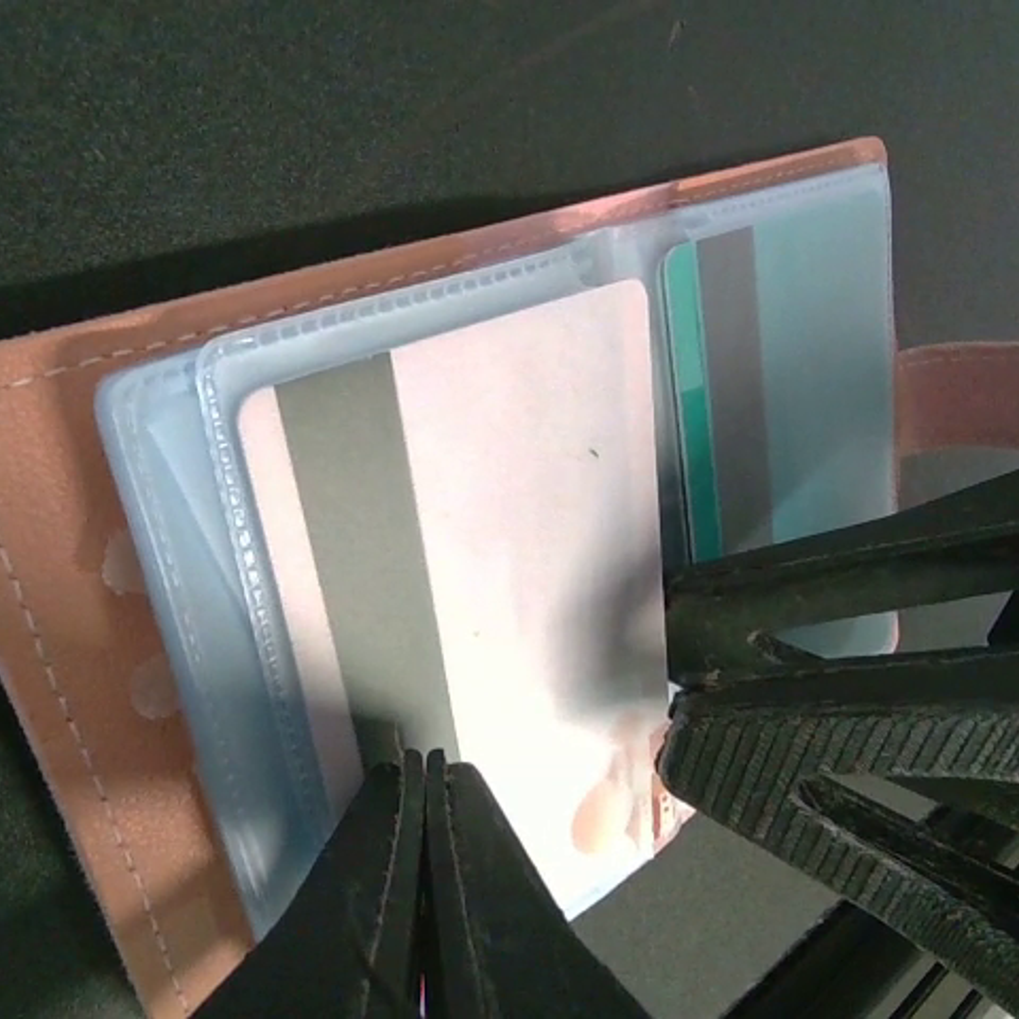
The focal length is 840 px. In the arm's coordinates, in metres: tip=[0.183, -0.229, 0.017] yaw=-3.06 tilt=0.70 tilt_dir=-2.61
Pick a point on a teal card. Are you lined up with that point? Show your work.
Teal card: at (799, 404)
Going straight down, the gripper lands at: (360, 761)
Error right in the picture ≈ 0.077 m
Error up in the picture ≈ 0.045 m
Picture right, in the arm's axes = (cos(yaw), sin(yaw)) = (cos(-3.06), sin(-3.06)) = (-0.997, -0.082)
Picture up, in the arm's axes = (-sin(yaw), cos(yaw)) = (0.082, -0.997)
Move = error right × picture right + error up × picture up = 0.077 × (-0.997, -0.082) + 0.045 × (0.082, -0.997) = (-0.073, -0.051) m
Target = tip + move = (0.183, -0.229) + (-0.073, -0.051) = (0.110, -0.280) m
Length of the move = √((-0.073)² + (-0.051)²) = 0.089 m
Lined up (within 0.02 m)? 0.089 ≥ 0.02, so no
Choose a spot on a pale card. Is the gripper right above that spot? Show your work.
Pale card: at (523, 531)
Going straight down, the gripper lands at: (360, 761)
Error right in the picture ≈ 0.016 m
Error up in the picture ≈ 0.030 m
Picture right, in the arm's axes = (cos(yaw), sin(yaw)) = (cos(-3.06), sin(-3.06)) = (-0.997, -0.082)
Picture up, in the arm's axes = (-sin(yaw), cos(yaw)) = (0.082, -0.997)
Move = error right × picture right + error up × picture up = 0.016 × (-0.997, -0.082) + 0.030 × (0.082, -0.997) = (-0.013, -0.031) m
Target = tip + move = (0.183, -0.229) + (-0.013, -0.031) = (0.170, -0.260) m
Length of the move = √((-0.013)² + (-0.031)²) = 0.034 m
Lined up (within 0.02 m)? 0.034 ≥ 0.02, so no
